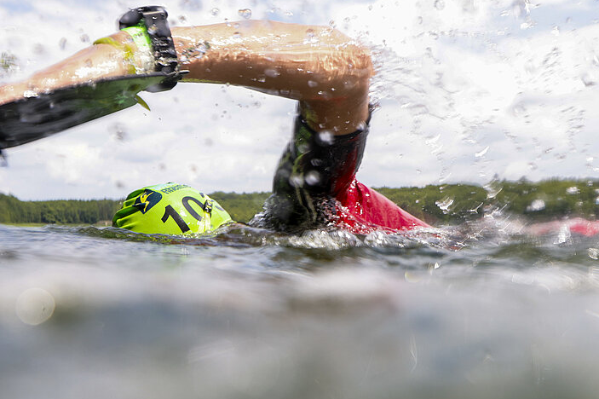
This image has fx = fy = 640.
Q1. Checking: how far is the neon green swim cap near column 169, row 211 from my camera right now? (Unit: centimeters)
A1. 108.8 cm

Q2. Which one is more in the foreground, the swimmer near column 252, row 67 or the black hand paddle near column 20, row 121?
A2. the black hand paddle

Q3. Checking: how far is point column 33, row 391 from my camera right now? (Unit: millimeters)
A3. 368 mm

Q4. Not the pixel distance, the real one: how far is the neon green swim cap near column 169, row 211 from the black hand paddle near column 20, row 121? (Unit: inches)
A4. 19.1 in

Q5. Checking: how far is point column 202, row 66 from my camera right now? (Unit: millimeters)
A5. 733 mm

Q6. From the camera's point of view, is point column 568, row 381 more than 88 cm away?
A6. nope

